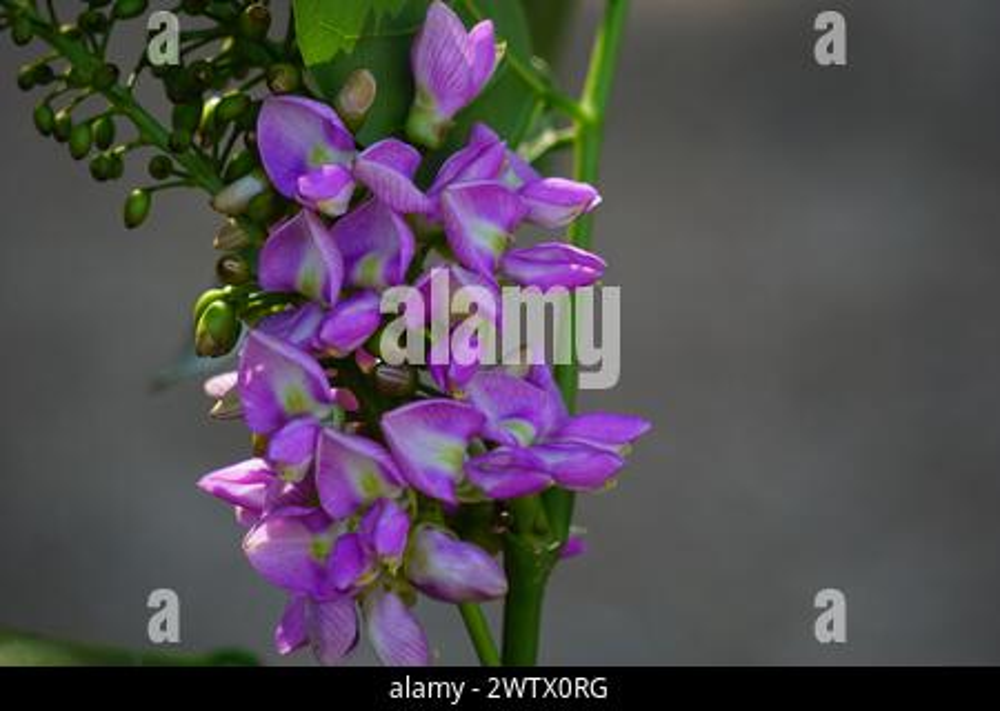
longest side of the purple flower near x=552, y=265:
0.014 m
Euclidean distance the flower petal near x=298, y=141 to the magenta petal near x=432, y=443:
0.046 m
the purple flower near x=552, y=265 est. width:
0.006 m
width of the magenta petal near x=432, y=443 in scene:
0.013 m
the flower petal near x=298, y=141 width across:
0.012 m
